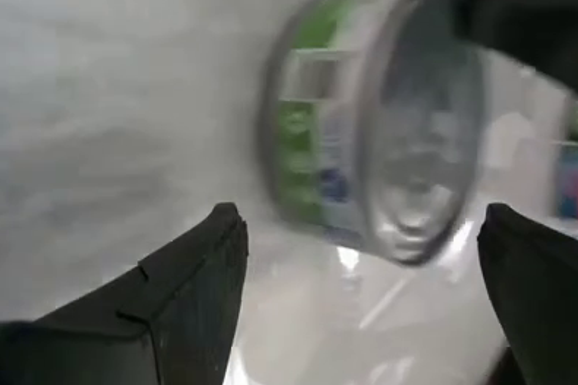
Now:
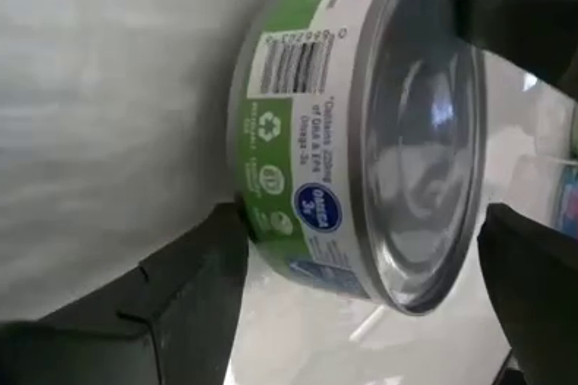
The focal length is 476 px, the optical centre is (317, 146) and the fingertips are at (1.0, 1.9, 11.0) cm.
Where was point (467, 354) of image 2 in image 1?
[471, 331]
